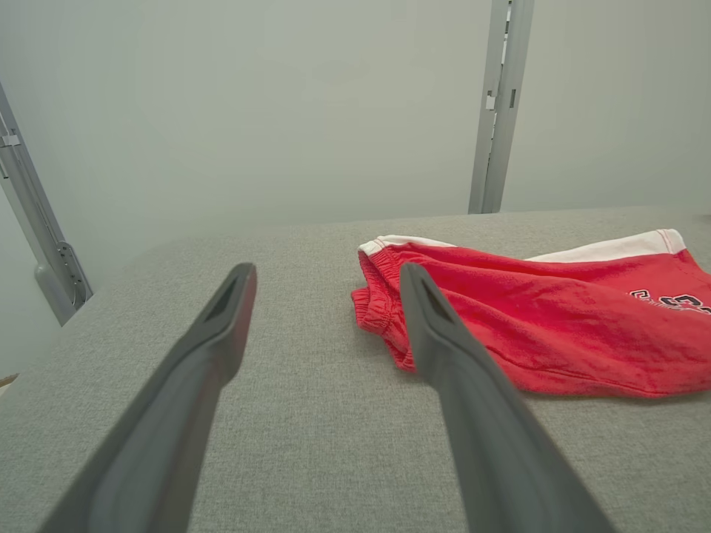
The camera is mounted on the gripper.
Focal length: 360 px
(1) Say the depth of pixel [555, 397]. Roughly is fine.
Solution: 0.26 m
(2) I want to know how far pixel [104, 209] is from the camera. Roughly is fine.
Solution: 0.77 m
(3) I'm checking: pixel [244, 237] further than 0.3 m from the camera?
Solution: yes
